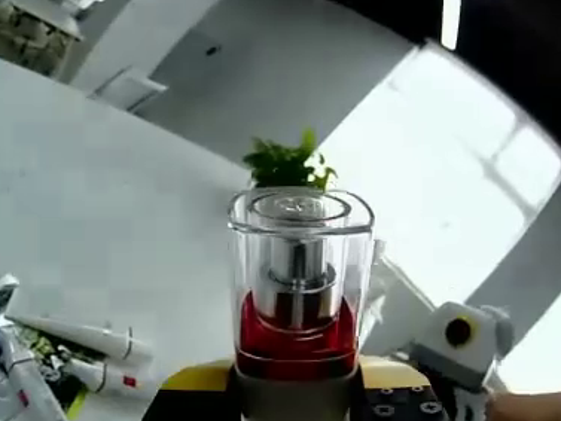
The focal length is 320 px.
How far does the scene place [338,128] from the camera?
2.578m

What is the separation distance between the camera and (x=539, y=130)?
191.3cm

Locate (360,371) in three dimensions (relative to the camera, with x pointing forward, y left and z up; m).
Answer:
(0.089, -0.026, -0.051)

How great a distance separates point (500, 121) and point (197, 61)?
9.897 feet

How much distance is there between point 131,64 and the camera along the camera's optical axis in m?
2.375

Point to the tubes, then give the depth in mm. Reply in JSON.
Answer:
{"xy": [106, 375], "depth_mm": 251}

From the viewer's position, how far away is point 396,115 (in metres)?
2.419

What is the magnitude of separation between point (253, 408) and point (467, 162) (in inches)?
102.43

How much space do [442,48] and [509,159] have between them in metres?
1.149

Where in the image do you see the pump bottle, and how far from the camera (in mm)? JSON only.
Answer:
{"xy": [296, 307], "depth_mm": 86}

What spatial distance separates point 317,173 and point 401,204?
1.408 meters

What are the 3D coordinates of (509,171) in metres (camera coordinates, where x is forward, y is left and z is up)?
(2.017, -1.820, 0.332)

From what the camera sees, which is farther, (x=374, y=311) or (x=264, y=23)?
(x=264, y=23)

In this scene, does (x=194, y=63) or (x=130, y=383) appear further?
(x=194, y=63)

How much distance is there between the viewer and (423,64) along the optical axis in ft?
7.732

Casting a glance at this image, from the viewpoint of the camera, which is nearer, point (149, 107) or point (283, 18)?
point (283, 18)

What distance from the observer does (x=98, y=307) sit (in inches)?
13.84

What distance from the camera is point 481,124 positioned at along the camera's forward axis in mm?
2140

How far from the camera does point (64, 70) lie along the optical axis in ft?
6.798
